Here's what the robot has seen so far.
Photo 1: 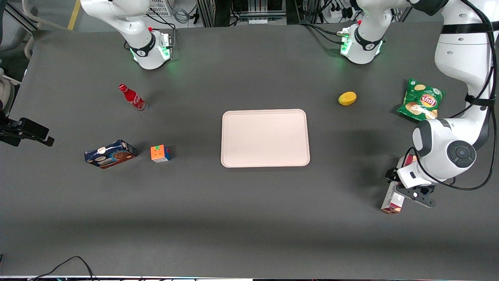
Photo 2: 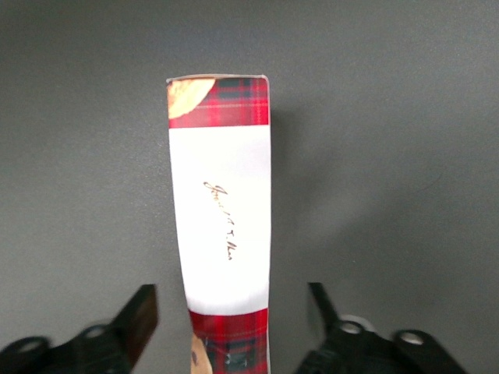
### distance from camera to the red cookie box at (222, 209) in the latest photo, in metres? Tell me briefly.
Roughly 0.12 metres from the viewpoint.

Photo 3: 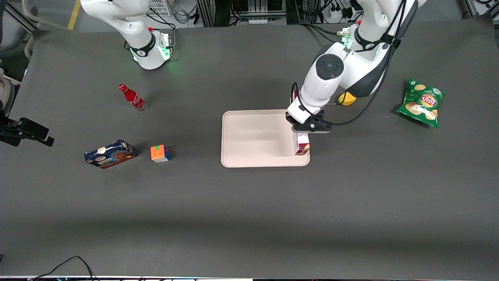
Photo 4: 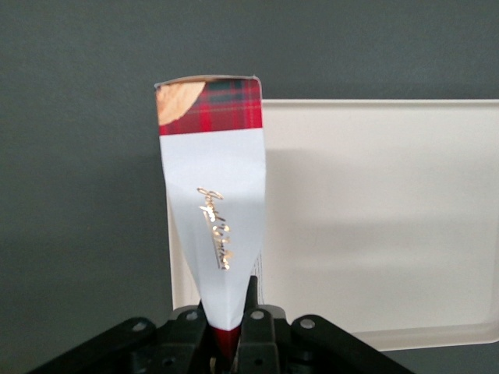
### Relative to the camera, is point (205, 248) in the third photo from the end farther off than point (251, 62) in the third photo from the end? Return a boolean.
false

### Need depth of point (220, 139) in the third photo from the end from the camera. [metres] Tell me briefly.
That's 0.12 metres.

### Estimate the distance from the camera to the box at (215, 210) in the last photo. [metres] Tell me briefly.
I'd estimate 0.10 metres.

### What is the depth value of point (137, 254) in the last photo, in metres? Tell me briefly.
0.30 metres from the camera.

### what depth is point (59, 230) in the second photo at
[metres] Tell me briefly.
About 0.21 metres.

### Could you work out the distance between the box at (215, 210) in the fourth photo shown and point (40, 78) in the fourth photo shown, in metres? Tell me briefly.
approx 0.26 metres

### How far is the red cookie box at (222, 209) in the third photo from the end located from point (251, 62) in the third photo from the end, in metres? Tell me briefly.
0.11 metres or so.

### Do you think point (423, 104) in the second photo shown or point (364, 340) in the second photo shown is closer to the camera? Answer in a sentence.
Point (364, 340) in the second photo shown is the nearer one.

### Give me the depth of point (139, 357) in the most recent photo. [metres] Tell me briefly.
The depth is 0.10 metres.

